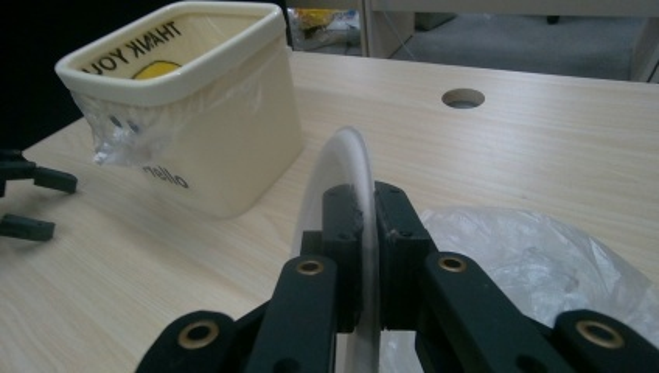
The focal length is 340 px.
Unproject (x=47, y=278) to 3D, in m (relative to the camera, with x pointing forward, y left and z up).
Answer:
(0.311, 0.262, -0.086)

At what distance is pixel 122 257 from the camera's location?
31.6cm

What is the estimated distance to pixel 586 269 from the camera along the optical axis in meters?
0.188

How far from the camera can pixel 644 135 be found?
32.0 cm

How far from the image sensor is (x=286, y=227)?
30.9 cm

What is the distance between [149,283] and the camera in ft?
0.948

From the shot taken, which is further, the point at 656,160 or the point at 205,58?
the point at 656,160

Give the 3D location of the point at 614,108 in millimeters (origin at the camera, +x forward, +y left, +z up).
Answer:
(355, -303, 83)

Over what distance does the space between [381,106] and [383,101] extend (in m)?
0.012

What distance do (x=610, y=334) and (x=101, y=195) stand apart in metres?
0.457

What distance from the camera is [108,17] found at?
1056mm

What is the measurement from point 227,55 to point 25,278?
286mm

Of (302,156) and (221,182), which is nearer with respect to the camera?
(221,182)

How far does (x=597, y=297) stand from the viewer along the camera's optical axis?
7.23 inches

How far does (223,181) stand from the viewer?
29.8 cm

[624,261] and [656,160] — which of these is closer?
[624,261]
